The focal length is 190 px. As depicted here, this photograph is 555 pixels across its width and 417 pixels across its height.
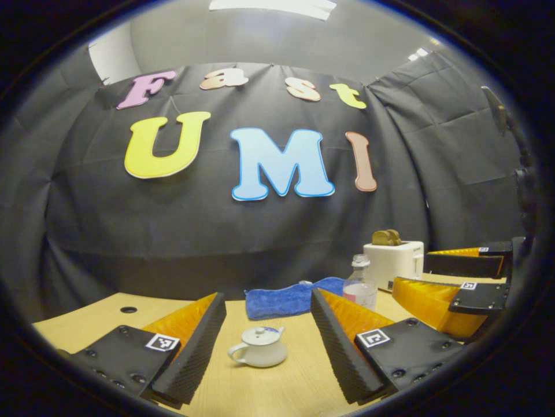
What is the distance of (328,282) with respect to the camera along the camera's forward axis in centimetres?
58.6

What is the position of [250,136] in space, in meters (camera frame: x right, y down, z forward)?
(-0.100, -0.310, 0.650)

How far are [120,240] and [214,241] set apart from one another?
1.135 ft

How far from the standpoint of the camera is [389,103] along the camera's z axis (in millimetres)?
785

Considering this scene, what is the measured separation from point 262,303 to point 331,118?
90.8 centimetres

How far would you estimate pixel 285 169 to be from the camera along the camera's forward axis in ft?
2.14

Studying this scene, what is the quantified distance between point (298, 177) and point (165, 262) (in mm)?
570

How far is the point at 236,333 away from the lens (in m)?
0.32

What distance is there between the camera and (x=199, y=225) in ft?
1.79

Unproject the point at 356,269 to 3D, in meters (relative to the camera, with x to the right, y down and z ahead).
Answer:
(0.133, 0.112, 0.271)

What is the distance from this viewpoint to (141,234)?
481mm

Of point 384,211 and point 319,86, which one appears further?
point 319,86

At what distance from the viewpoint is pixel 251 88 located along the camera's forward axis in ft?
2.37

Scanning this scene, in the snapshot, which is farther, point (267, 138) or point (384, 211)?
point (384, 211)

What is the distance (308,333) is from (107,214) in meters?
0.74

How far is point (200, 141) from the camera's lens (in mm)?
606

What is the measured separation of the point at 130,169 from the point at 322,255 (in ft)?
2.55

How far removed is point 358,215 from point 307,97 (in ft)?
2.32

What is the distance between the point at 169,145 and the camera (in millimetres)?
563

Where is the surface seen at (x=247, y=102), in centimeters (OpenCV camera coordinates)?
(-12.6, -54.0, 69.8)

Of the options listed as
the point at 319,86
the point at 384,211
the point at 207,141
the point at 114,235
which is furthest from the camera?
the point at 319,86

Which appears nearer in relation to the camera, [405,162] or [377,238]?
[377,238]

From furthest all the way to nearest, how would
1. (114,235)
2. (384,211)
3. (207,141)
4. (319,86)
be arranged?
1. (319,86)
2. (384,211)
3. (207,141)
4. (114,235)
